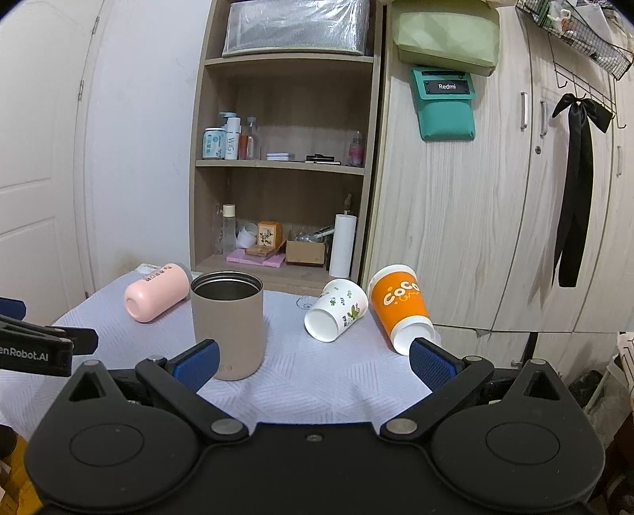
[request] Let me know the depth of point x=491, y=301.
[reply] I'd estimate 70 centimetres.
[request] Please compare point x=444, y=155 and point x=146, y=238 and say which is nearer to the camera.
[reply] Point x=444, y=155 is the nearer one.
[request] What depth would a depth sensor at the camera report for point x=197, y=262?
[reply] Around 88 centimetres.
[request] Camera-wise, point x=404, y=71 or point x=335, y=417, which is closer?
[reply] It's point x=335, y=417.
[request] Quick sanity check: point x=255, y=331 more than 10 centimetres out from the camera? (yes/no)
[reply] Yes
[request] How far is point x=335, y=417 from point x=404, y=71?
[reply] Looks like 70 centimetres.
